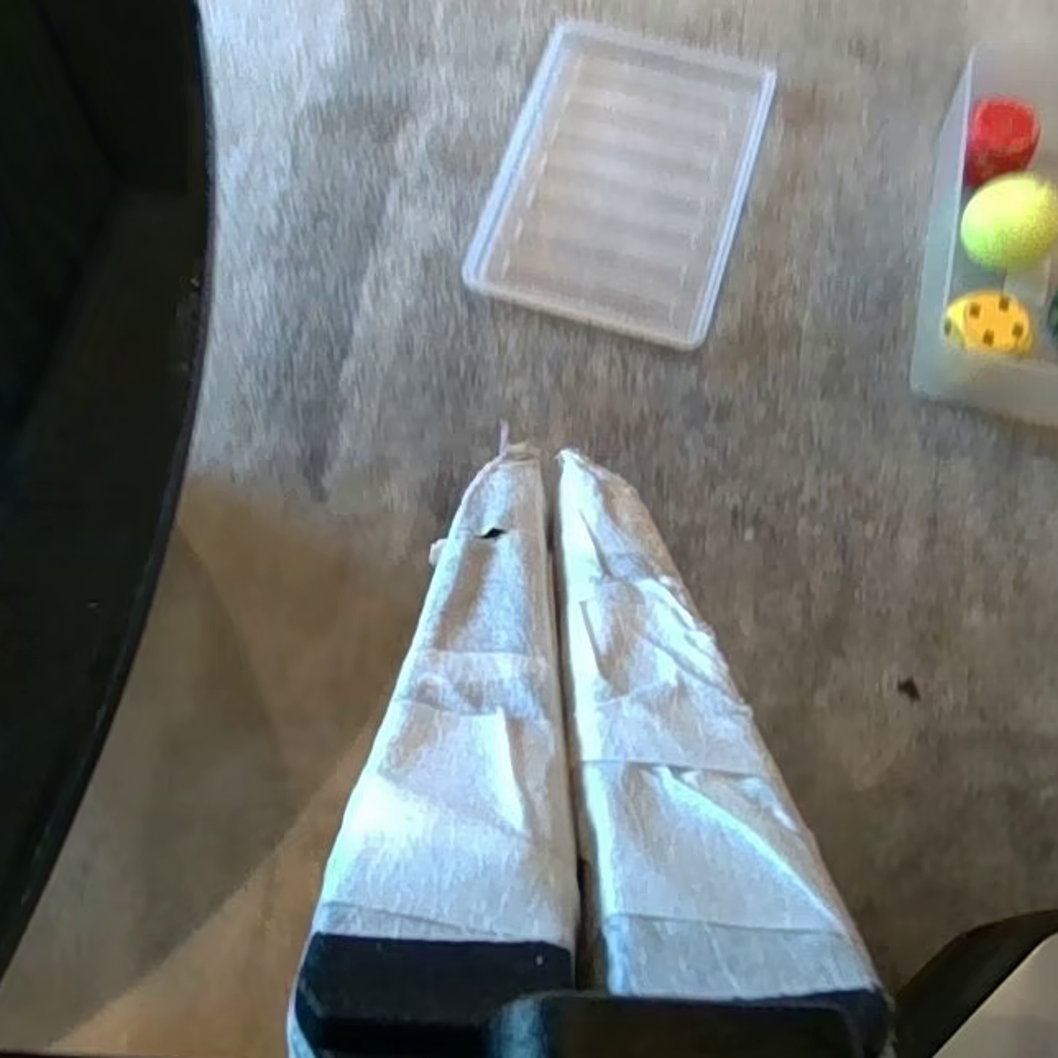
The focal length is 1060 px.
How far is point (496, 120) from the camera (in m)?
0.85
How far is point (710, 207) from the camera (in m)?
0.82
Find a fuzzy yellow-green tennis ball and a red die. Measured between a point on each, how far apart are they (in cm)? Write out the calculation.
Fuzzy yellow-green tennis ball: at (1014, 207), depth ≈ 75.0 cm
Red die: at (1001, 120), depth ≈ 78.5 cm
Offset in the image plane ≈ 7.7 cm
Depth offset = 78.5 − 75.0 = 3.5 cm
Distance = √(offset in the image plane² + depth offset²) = √(7.7² + 3.5²) = 8.5 cm
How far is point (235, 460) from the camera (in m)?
0.75
